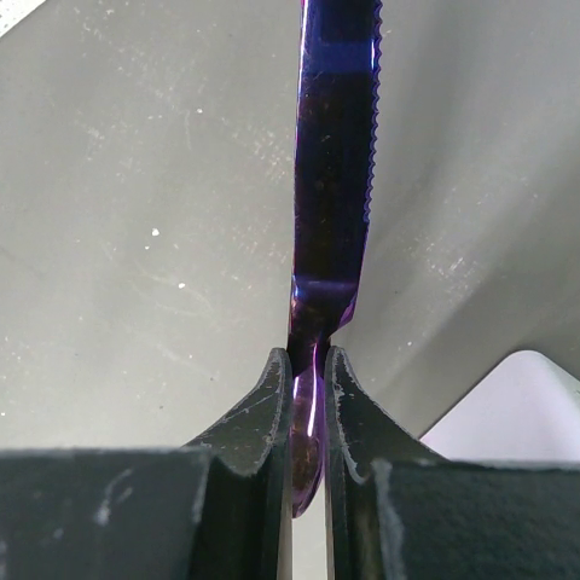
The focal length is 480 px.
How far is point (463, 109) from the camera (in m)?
0.143
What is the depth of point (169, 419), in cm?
20.0
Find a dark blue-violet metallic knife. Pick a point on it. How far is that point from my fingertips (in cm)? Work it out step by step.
Where the fingertips would meet: pixel (313, 358), depth ≈ 14.9 cm
Dark blue-violet metallic knife: pixel (340, 29), depth ≈ 10.2 cm
Forward = object depth - fingertip depth = 10.2 - 14.9 = -4.7 cm
Right of the fingertips ≈ 0.7 cm
Down from the fingertips ≈ -7.7 cm
Total distance = sqrt(forward^2 + right^2 + down^2) = sqrt((-4.7)^2 + 0.7^2 + (-7.7)^2) = 9.0 cm
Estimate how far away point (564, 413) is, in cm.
13.9
